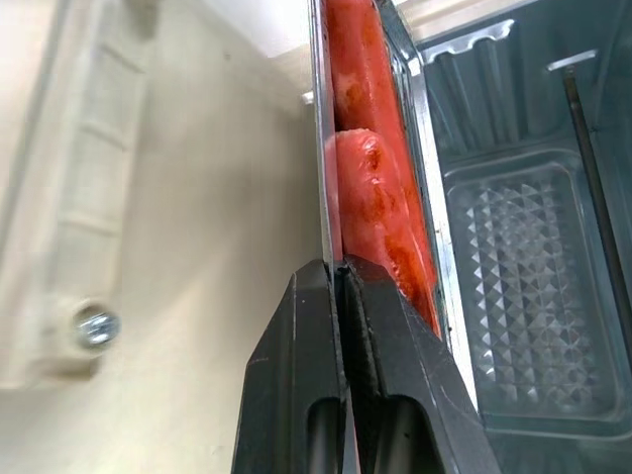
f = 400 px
Tell me how far into the scene the spot at column 560, row 377 sits, measured from the camera. Tell me briefly.
About 301 mm.

Which of the two, the spot at column 329, row 350 or the sausages near column 366, row 186, is further from the camera? Tell me briefly.
The sausages near column 366, row 186, by depth.

What's the camera's distance to the spot at column 527, row 99? Tell me briefly.
290 mm.

Figure out whether the spot at column 406, row 330 or the spot at column 486, row 206 is nearer the camera. Tell me briefly.
That would be the spot at column 406, row 330.

What's the distance to the spot at column 405, row 328 from the camera position? Tell me briefly.
Roughly 67 mm.

How far away from the viewer does the spot at column 338, row 360 sit? Tell me briefly.
It's about 62 mm away.

Next, the distance between the sausages near column 366, row 186 and the spot at column 486, row 206. Tell me briefly.
Roughly 295 mm in a straight line.

